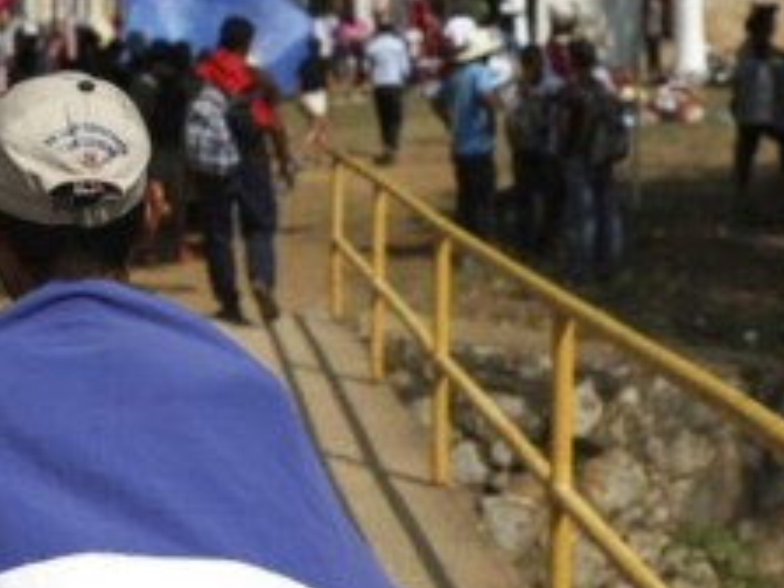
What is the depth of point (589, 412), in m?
11.594
